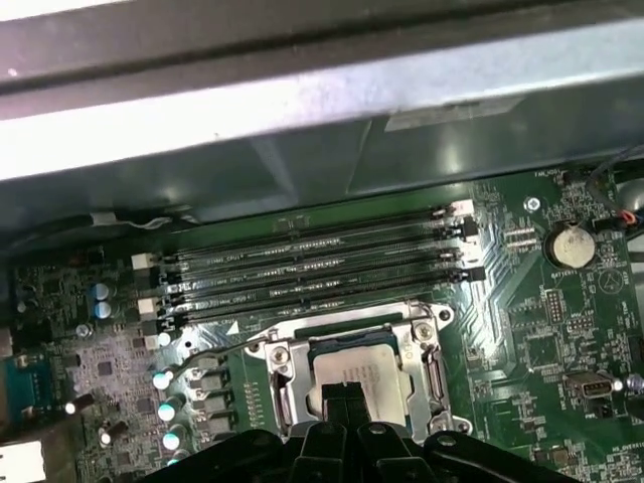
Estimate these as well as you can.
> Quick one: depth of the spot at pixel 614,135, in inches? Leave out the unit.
5.9
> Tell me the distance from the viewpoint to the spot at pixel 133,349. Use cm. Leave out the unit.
19.5
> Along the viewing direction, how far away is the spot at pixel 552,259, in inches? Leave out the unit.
7.5
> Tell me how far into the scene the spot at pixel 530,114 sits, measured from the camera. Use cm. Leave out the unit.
10.0
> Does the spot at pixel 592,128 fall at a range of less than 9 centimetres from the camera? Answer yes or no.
No.
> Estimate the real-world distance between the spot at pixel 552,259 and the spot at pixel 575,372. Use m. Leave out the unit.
0.058
